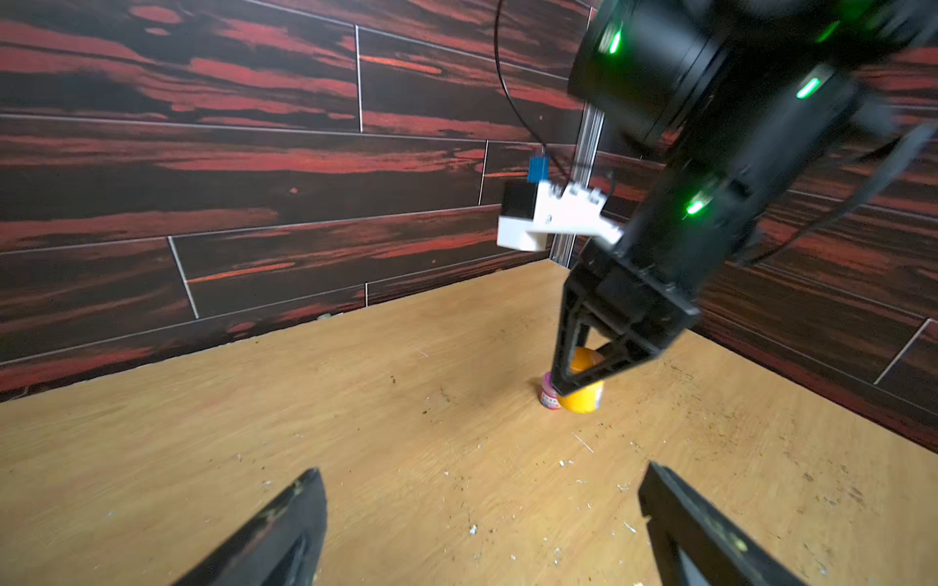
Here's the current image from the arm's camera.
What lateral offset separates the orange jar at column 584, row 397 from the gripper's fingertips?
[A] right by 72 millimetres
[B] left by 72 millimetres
A
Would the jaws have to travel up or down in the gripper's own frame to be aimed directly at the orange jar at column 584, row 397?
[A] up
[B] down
B
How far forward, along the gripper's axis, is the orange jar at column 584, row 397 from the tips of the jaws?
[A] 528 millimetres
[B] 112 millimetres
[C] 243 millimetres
B
